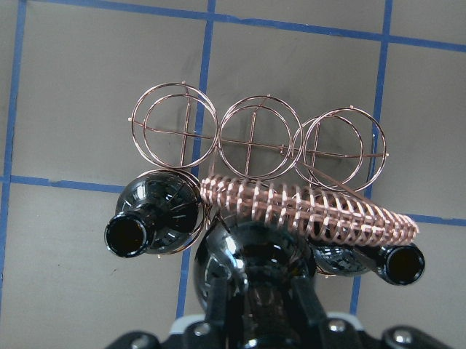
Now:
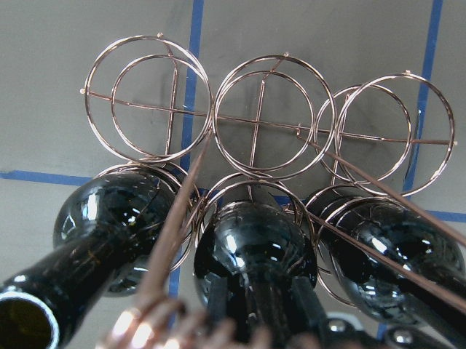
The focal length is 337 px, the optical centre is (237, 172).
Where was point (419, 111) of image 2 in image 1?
[373, 135]
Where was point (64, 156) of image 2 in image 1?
[101, 169]
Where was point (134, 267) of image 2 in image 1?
[168, 233]
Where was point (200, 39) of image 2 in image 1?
[207, 82]
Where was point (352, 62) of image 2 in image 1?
[321, 99]
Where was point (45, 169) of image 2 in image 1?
[86, 180]
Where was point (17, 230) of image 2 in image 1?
[61, 228]
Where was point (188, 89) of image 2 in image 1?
[198, 119]
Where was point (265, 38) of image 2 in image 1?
[255, 81]
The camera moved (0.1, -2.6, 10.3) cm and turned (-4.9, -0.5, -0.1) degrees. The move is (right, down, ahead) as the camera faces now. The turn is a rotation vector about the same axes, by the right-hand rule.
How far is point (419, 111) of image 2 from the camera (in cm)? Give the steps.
In image 1: (373, 135)
Lens distortion: small
Corrected for the turn = (373, 135) rotated by (4.9, 0.5, 0.1) degrees = (378, 106)
Disparity in x = 378 − 419 = -41 px
Pixels from centre = 378 − 237 = 141 px
Depth = (focal length × move right − pixels from centre × move ahead) / disparity = (337 × 0.1 − 141 × 10.3) / (-41) = (33.7 − 1452.3) / (-41) = -1418.6 / (-41) = 34.6 cm
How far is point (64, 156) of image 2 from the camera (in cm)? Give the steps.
In image 1: (101, 169)
Lens distortion: small
Corrected for the turn = (101, 169) rotated by (4.9, 0.5, 0.1) degrees = (104, 140)
Disparity in x = 104 − 64 = 40 px
Pixels from centre = 104 − 237 = -133 px
Depth = (focal length × move right − pixels from centre × move ahead) / disparity = (337 × 0.1 − (-133) × 10.3) / 40 = (33.7 − (-1369.9)) / 40 = 1403.6 / 40 = 35.1 cm
